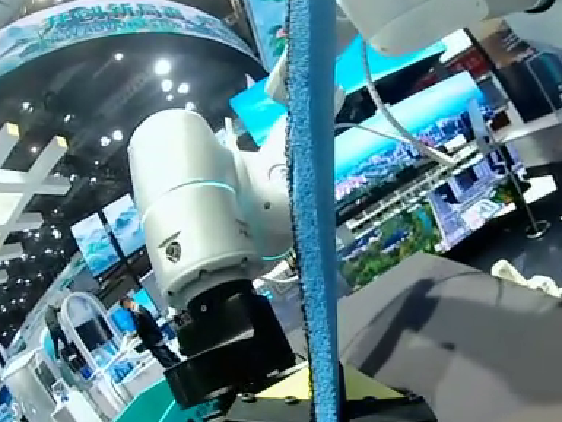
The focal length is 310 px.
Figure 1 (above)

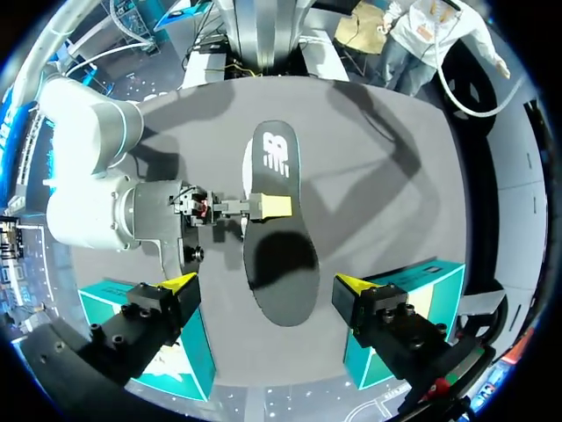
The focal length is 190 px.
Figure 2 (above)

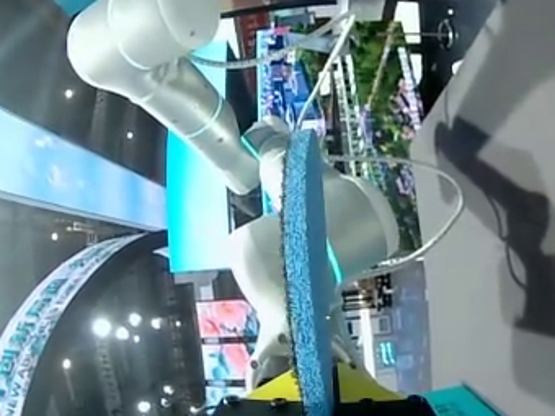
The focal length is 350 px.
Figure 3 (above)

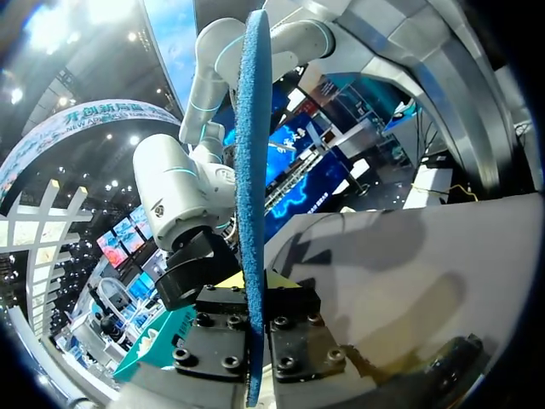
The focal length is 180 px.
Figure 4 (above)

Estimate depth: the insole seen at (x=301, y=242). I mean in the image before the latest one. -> 0.08 m
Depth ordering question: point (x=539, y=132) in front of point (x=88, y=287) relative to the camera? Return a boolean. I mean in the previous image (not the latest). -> True
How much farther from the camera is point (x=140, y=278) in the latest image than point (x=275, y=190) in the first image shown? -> 3.98 m
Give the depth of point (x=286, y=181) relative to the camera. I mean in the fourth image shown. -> 2.55 m
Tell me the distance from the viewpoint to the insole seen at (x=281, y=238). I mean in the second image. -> 0.21 m
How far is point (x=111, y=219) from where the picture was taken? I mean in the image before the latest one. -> 4.87 m
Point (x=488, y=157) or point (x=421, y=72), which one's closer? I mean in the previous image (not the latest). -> Point (x=488, y=157)
